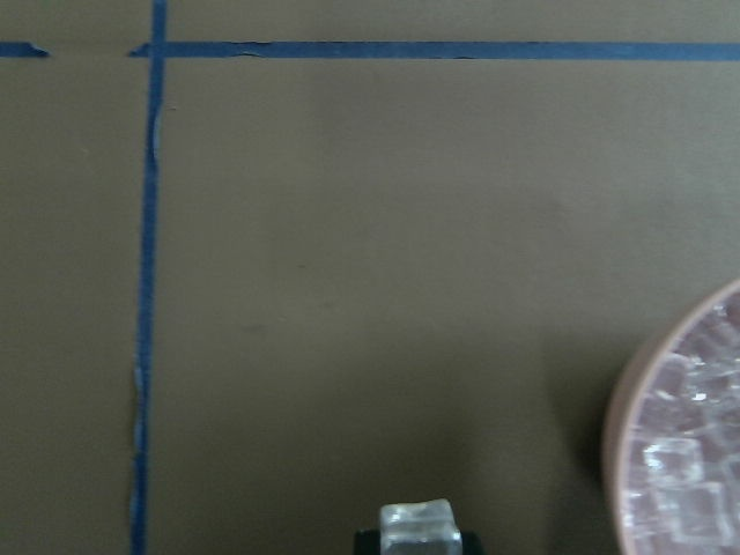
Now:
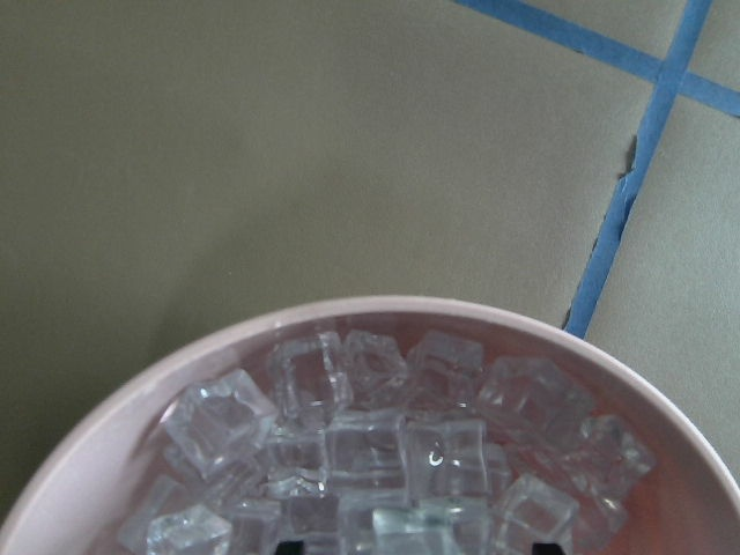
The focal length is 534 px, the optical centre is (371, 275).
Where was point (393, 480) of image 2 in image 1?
out of view
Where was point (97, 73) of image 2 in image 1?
[451, 190]
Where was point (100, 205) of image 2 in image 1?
[478, 274]
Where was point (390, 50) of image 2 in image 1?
[639, 107]
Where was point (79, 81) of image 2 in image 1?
[441, 199]
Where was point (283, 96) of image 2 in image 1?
[576, 162]
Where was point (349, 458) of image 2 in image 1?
out of view
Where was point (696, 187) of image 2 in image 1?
out of view
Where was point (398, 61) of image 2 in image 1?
[647, 112]
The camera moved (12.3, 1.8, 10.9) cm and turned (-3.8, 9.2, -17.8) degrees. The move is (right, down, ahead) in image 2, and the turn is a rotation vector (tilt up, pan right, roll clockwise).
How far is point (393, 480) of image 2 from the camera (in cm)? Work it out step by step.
In image 1: out of view, so can't triangulate
Depth ≈ 16.5 cm
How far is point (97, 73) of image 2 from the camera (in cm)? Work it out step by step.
In image 1: (451, 190)
Lens distortion: small
Without the rotation = (451, 190) rotated by (3.8, -9.2, 17.8) degrees = (394, 171)
Parallax in x = 394 - 97 = 297 px
Pixels from centre = 394 - 371 = 23 px
Depth = (focal length * move right - pixels from centre * move ahead) / parallax = (534 * 12.3 - 23 * 10.9) / 297 = (6568.2 - 250.7) / 297 = 6317.5 / 297 = 21.3 cm
